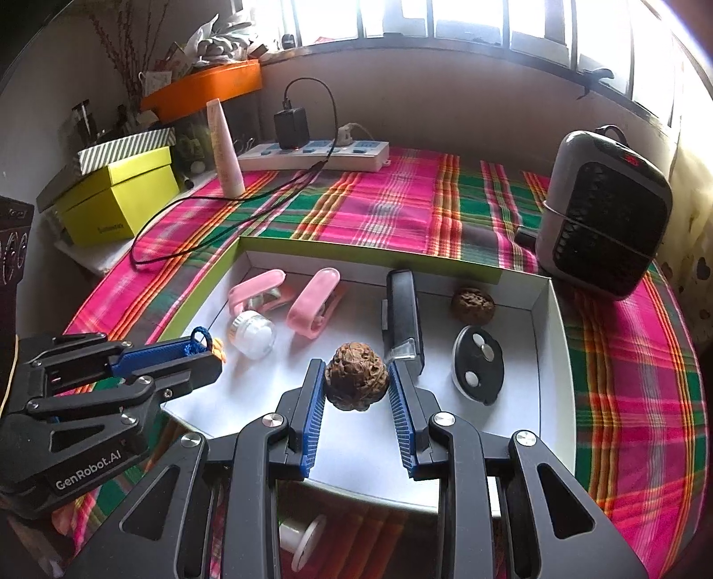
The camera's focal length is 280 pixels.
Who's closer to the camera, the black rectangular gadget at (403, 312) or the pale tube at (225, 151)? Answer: That's the black rectangular gadget.
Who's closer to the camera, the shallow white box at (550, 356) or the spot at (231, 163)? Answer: That's the shallow white box at (550, 356).
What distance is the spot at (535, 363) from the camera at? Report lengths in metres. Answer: It's 0.150 metres away.
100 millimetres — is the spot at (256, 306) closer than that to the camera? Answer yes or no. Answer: No
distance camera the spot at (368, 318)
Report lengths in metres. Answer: 0.186 metres.
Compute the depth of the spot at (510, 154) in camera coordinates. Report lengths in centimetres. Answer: Maybe 40.4 centimetres.
